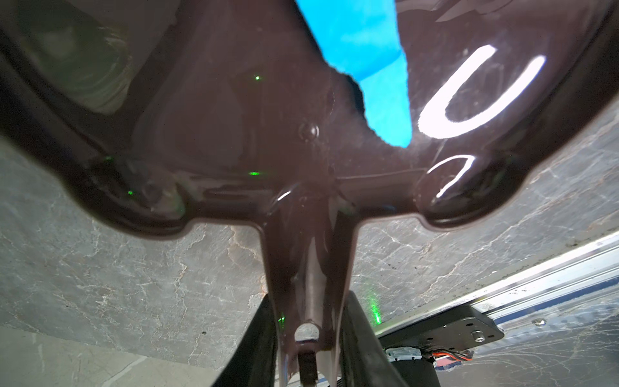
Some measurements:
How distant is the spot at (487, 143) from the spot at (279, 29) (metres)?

~0.099 m

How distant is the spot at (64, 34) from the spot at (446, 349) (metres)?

~0.355 m

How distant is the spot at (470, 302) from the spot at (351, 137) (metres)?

~0.196 m

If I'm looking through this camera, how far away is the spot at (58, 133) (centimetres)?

It's roughly 9.5 cm from the lens.

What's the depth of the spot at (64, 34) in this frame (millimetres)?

Looks like 75 mm.

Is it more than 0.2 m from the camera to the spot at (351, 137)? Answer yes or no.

No.

